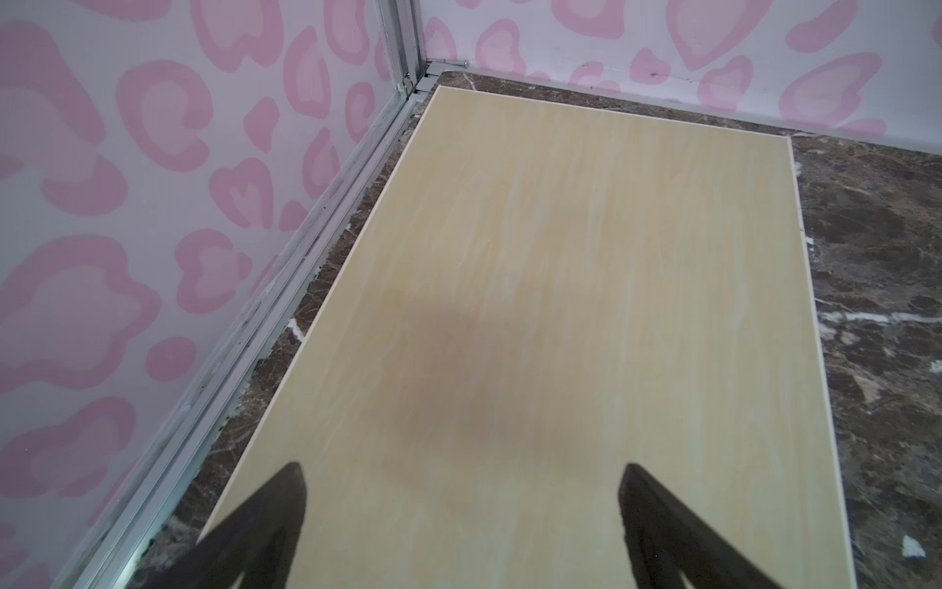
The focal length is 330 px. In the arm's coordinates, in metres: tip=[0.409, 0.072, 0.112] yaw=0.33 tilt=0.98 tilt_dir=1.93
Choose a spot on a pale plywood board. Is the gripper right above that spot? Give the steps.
Pale plywood board: at (564, 322)
Spot straight below the gripper: (468, 486)
Gap right in the image ≈ 0.064 m
Gap up in the image ≈ 0.088 m
Image right, in the arm's axes = (cos(yaw), sin(yaw)) = (cos(0.33), sin(0.33)) = (0.946, 0.324)
Image up, in the arm's axes = (-sin(yaw), cos(yaw)) = (-0.324, 0.946)
Move = gap right * image right + gap up * image up = 0.064 * (0.946, 0.324) + 0.088 * (-0.324, 0.946) = (0.032, 0.104) m
Goal = tip + move = (0.409, 0.072) + (0.032, 0.104) = (0.441, 0.176) m
Length of the move = sqrt(0.032^2 + 0.104^2) = 0.109 m
Lined up (within 0.02 m)? 0.109 >= 0.02, so no
